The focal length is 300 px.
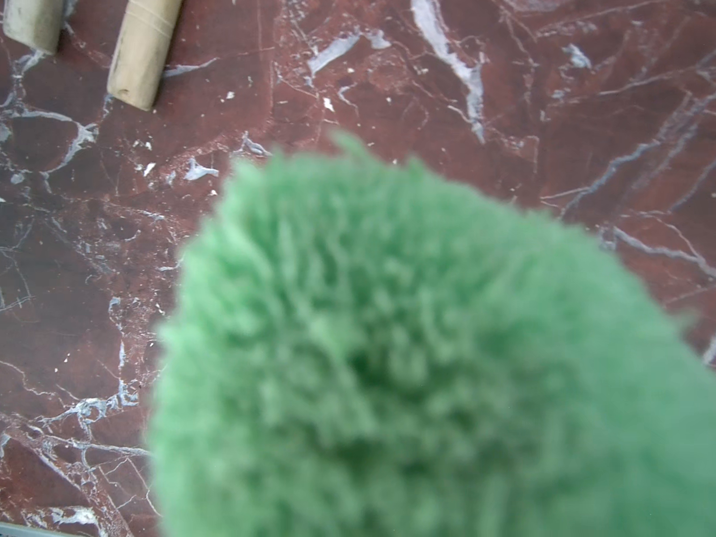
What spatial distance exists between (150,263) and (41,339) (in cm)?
13.4

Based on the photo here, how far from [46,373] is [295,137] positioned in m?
0.295

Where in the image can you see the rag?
[423, 348]

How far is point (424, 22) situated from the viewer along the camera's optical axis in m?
0.169

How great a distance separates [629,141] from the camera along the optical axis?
6.40 inches

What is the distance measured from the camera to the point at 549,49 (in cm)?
16.1

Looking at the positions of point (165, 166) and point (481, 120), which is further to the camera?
point (165, 166)

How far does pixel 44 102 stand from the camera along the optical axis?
0.218 m

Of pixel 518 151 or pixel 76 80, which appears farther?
pixel 76 80

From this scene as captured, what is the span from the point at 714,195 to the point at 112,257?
0.387 metres

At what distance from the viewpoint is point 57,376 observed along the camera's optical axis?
0.263m

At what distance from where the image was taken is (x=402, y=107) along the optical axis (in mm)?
178

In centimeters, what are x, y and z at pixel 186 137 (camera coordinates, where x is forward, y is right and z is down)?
(20.4, -11.7, -8.4)

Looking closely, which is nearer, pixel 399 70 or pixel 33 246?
pixel 399 70

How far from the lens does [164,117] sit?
20.5cm

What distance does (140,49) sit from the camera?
0.177 metres

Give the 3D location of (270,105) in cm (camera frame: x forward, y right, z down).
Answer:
(19.1, -5.6, -9.7)

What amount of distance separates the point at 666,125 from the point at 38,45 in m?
0.378
